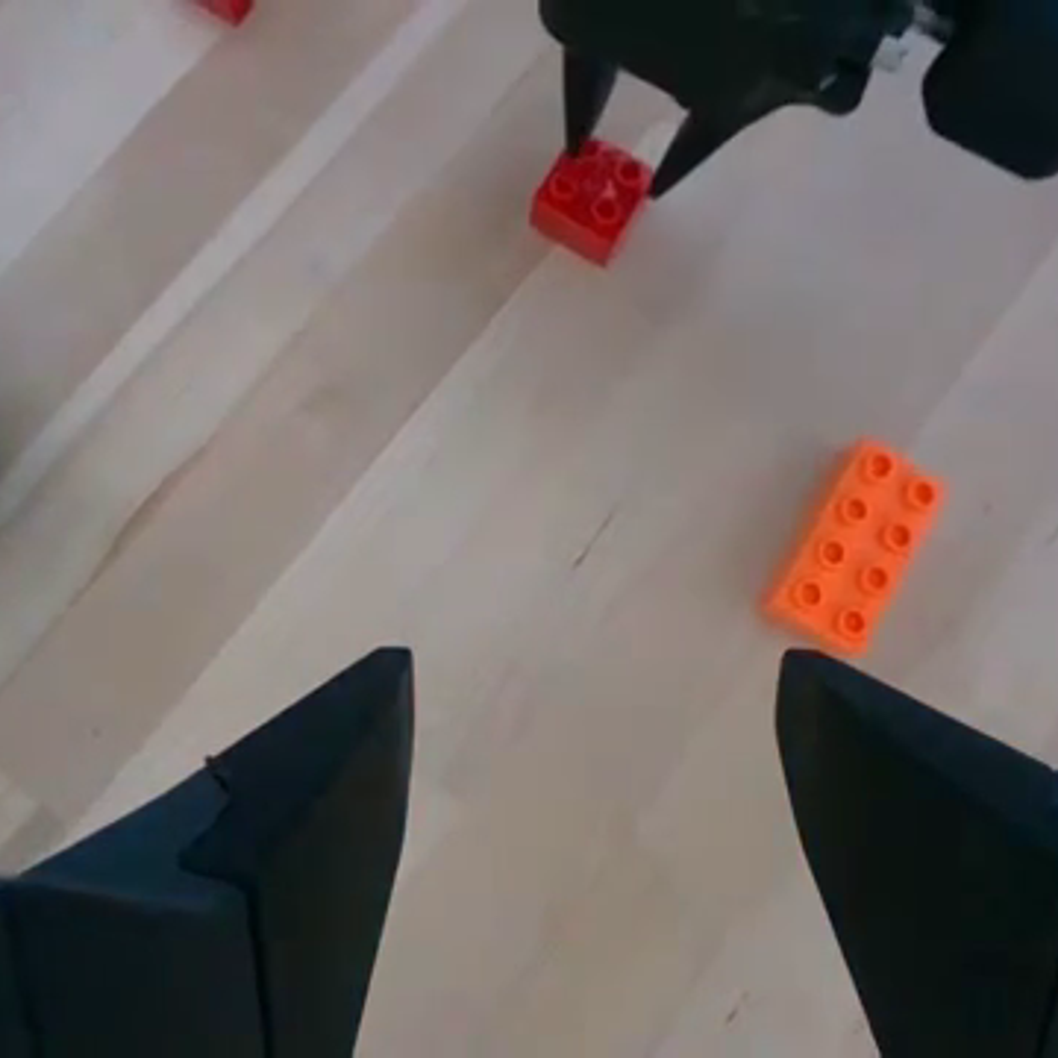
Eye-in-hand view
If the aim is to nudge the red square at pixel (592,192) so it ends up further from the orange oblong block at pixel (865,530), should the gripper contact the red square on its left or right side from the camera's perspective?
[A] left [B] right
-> [B] right
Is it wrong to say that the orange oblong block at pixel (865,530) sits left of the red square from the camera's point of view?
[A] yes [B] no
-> [A] yes
